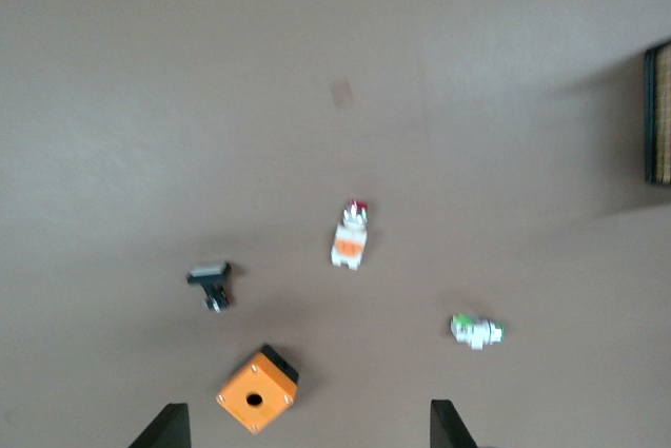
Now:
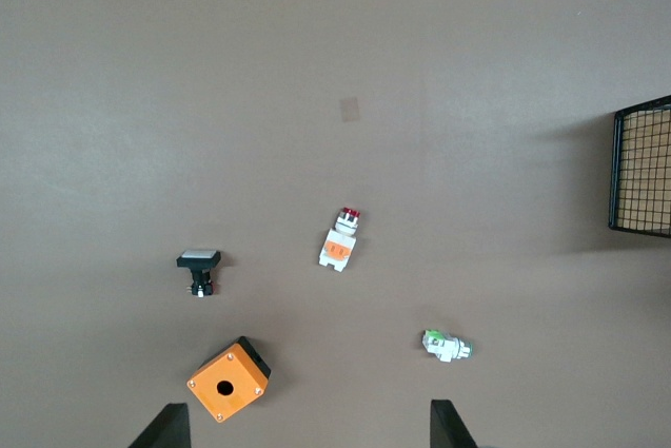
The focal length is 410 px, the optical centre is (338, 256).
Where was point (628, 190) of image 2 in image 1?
[666, 138]
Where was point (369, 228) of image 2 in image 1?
[379, 218]
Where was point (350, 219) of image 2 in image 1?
[358, 213]
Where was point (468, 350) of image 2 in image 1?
[500, 333]
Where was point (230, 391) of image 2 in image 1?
[260, 402]
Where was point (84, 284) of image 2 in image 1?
[102, 310]
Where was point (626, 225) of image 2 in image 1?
[666, 178]
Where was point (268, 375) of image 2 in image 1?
[296, 380]
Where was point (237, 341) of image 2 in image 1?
[260, 349]
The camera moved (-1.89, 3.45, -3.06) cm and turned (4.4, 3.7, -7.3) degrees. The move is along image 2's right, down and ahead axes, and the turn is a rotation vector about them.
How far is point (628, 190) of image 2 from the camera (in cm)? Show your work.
Same point in image 1: (666, 138)
Lens distortion: small
Corrected for the turn = (666, 138) rotated by (-4.4, -3.7, 7.3) degrees = (630, 214)
Parallax in y = 214 - 190 = 24 px
Pixels from centre = 214 - 256 = -42 px
Depth = (focal length * move down - pixels from centre * move ahead) / parallax = (410 * 3.45 - (-42) * (-3.06)) / 24 = (1414.5 - 128.52) / 24 = 1285.98 / 24 = 53.6 cm
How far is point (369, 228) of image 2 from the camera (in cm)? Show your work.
Same point in image 1: (379, 218)
Lens distortion: small
Corrected for the turn = (379, 218) rotated by (-4.4, -3.7, 7.3) degrees = (355, 253)
Parallax in y = 253 - 228 = 25 px
Pixels from centre = 253 - 256 = -3 px
Depth = (focal length * move down - pixels from centre * move ahead) / parallax = (410 * 3.45 - (-3) * (-3.06)) / 25 = (1414.5 - 9.18) / 25 = 1405.32 / 25 = 56.2 cm
